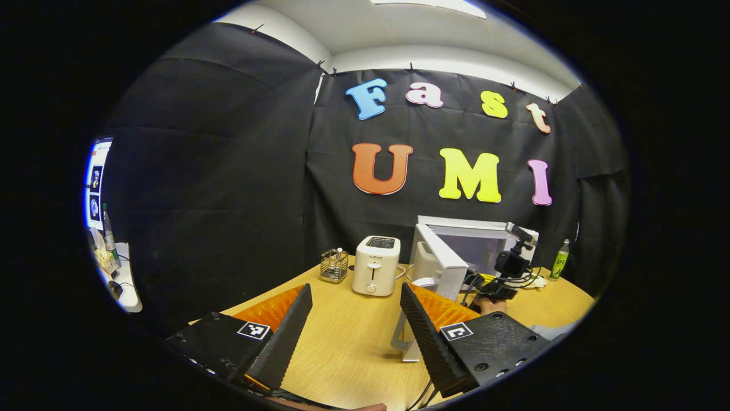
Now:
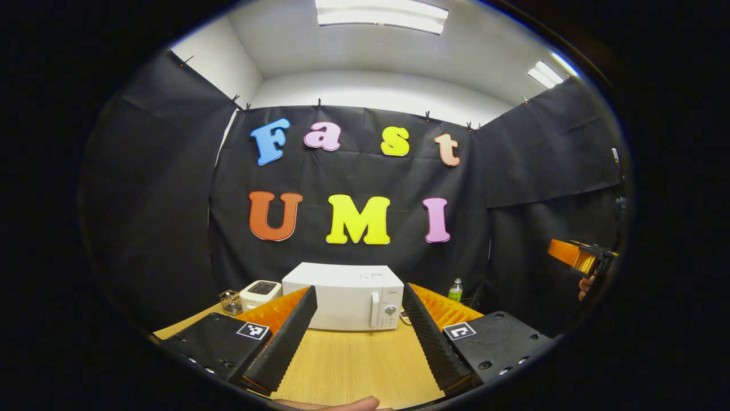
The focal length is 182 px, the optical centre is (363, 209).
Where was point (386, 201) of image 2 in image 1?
[496, 158]
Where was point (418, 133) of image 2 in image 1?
[511, 100]
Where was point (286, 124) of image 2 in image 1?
[383, 83]
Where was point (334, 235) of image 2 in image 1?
[447, 189]
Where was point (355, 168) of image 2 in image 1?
[462, 124]
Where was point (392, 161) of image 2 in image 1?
[495, 122]
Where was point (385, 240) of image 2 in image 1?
[497, 197]
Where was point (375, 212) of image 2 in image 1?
[486, 168]
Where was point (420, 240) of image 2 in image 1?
[527, 200]
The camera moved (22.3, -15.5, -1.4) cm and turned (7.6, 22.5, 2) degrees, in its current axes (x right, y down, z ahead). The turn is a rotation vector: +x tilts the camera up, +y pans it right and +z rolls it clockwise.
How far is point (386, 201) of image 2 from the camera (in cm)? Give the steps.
Same point in image 1: (496, 158)
Lens distortion: too large to triangulate
Estimated depth ≈ 102.6 cm
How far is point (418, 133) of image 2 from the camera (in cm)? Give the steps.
Same point in image 1: (511, 100)
Lens distortion: too large to triangulate
Estimated depth ≈ 113.3 cm
